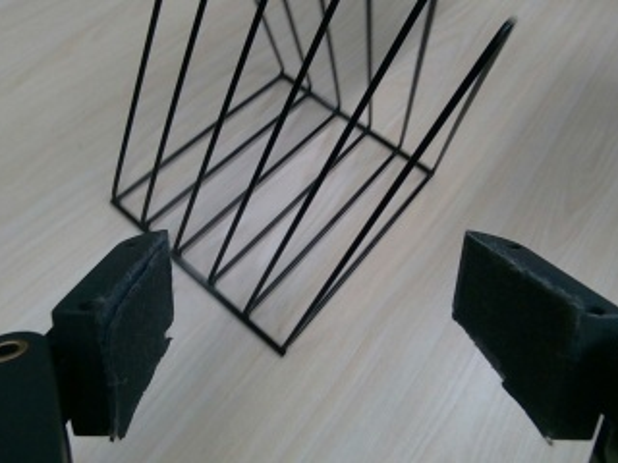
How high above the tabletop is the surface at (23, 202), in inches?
0.0 inches
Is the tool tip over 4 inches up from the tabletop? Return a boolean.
True
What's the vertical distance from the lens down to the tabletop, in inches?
10.5 inches
